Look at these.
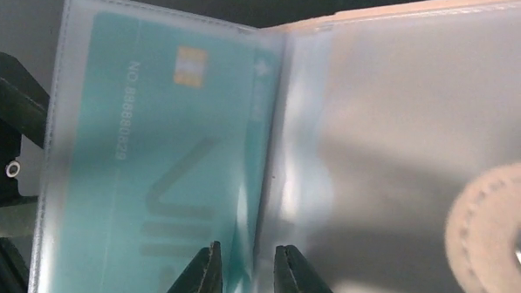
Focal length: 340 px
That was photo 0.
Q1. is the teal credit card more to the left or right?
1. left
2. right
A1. 1.

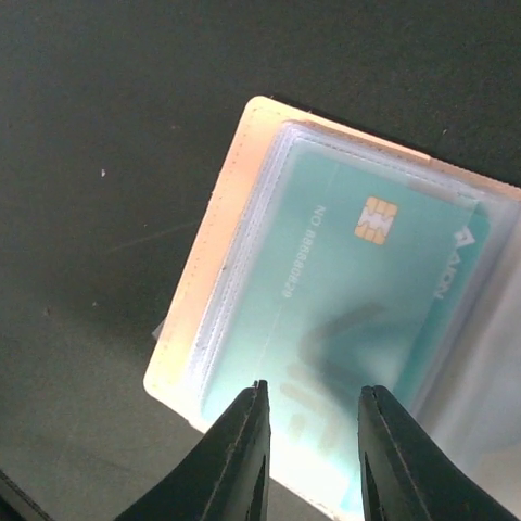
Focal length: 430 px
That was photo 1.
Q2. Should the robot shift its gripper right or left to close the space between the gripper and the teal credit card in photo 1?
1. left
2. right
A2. 2.

